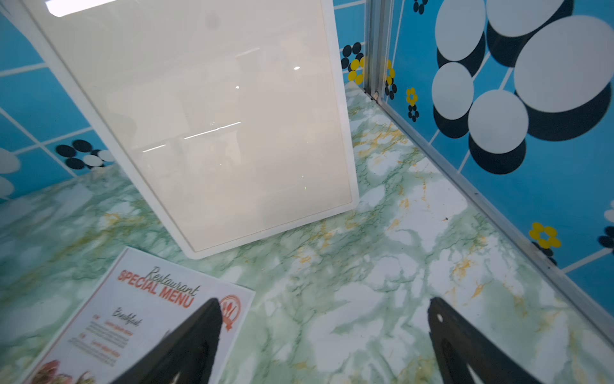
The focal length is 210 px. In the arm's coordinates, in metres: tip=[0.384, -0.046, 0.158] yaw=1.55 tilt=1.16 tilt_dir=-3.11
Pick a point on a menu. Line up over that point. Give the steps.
Menu: pixel (148, 293)
Where the gripper would land: (334, 347)
Gap right in the image ≈ -0.218 m
Gap up in the image ≈ 0.047 m
Image right, in the arm's axes = (cos(yaw), sin(yaw)) = (cos(1.55), sin(1.55)) = (0.021, 1.000)
Image up, in the arm's axes = (-sin(yaw), cos(yaw)) = (-1.000, 0.021)
Move = gap right × image right + gap up × image up = -0.218 × (0.021, 1.000) + 0.047 × (-1.000, 0.021) = (-0.052, -0.217) m
Target = tip + move = (0.384, -0.046) + (-0.052, -0.217) = (0.332, -0.263) m
Length of the move = √((-0.052)² + (-0.217)²) = 0.223 m
Lined up before moving (within 0.02 m)? 0.223 ≥ 0.02, so no
